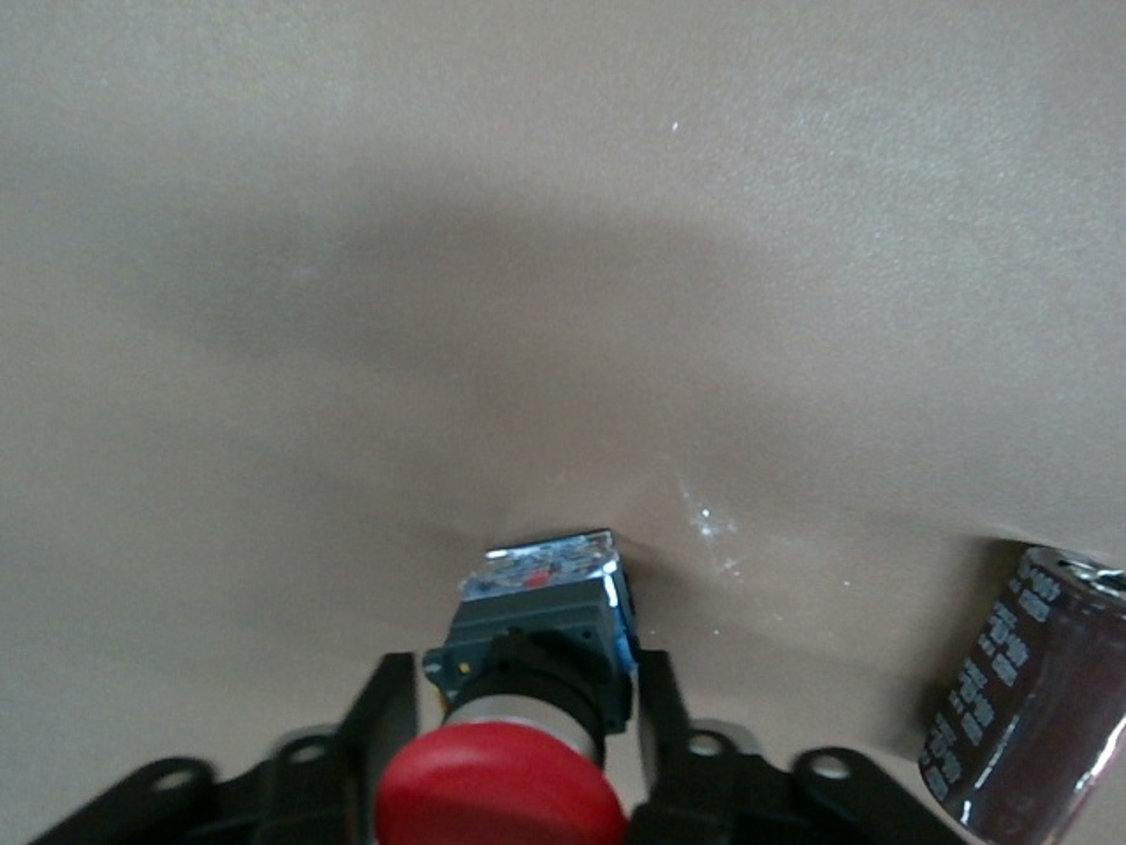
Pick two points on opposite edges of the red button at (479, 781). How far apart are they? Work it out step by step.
Actual size ≈ 3.5 cm
Endpoints: (379, 781), (607, 781)
Apparent size = 607 − 379 = 228 px
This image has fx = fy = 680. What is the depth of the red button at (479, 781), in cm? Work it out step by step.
Distance = focal length × actual size ÷ apparent size = 680 × 3.5 ÷ 228 = 10.4 cm
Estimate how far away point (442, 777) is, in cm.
10.3
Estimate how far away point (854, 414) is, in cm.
15.2
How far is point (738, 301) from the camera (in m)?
0.148
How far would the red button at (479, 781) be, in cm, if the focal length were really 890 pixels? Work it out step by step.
Distance = focal length × actual size ÷ apparent size = 890 × 3.5 ÷ 228 = 13.7 cm
